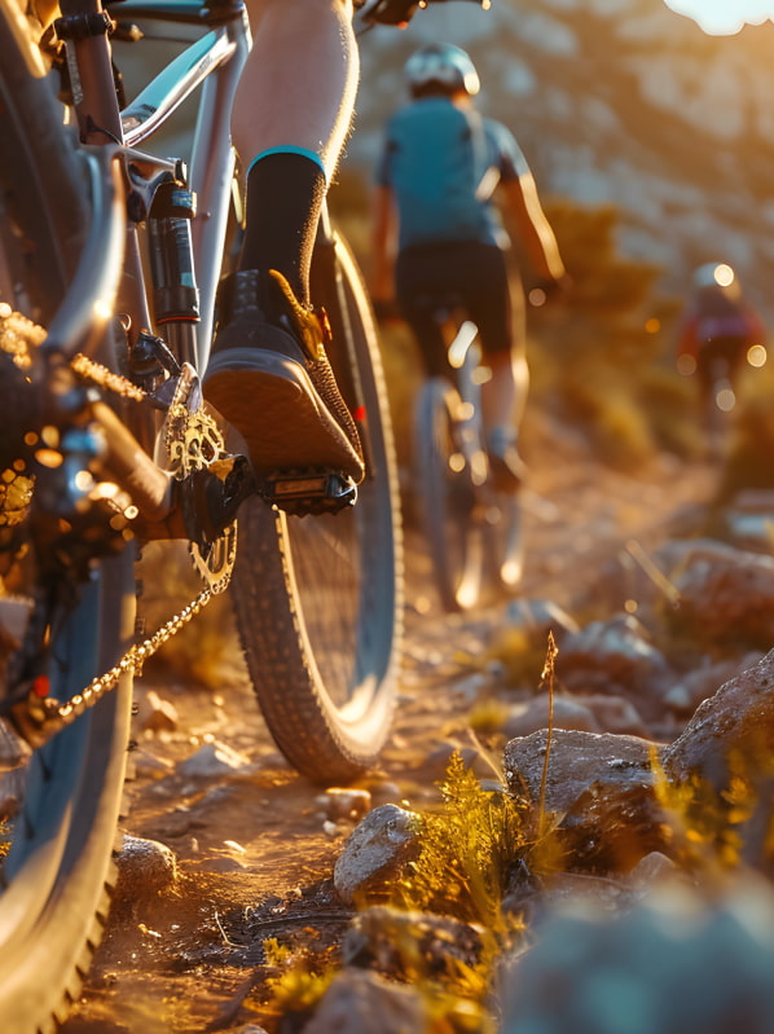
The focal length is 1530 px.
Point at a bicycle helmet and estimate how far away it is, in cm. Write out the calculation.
Pixel: (442, 70)
Opposite edges: (405, 65), (478, 75)
Apparent size = √((478 − 405)² + (75 − 65)²) = 74 px
True size ≈ 22.3 cm
Distance from the camera = focal length × true size / apparent size = 1530 × 22.3 / 74 = 461.1 cm
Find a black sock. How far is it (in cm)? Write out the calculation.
Pixel: (284, 218)
Opposite edges: (285, 153), (298, 299)
Apparent size = √((298 − 285)² + (299 − 153)²) = 147 px
True size ≈ 18.6 cm
Distance from the camera = focal length × true size / apparent size = 1530 × 18.6 / 147 = 193.6 cm
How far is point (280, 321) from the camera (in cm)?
191.5
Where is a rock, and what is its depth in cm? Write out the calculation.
Pixel: (593, 796)
Opposite edges: (526, 737), (667, 852)
Apparent size = √((667 − 526)² + (852 − 737)²) = 182 px
True size ≈ 22.1 cm
Distance from the camera = focal length × true size / apparent size = 1530 × 22.1 / 182 = 185.8 cm
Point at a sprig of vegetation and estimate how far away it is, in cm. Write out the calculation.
Pixel: (465, 852)
Opposite edges: (452, 914), (474, 773)
Apparent size = √((474 − 452)² + (914 − 773)²) = 143 px
True size ≈ 16.9 cm
Distance from the camera = focal length × true size / apparent size = 1530 × 16.9 / 143 = 180.8 cm
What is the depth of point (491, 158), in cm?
465.7
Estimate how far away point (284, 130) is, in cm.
194.4
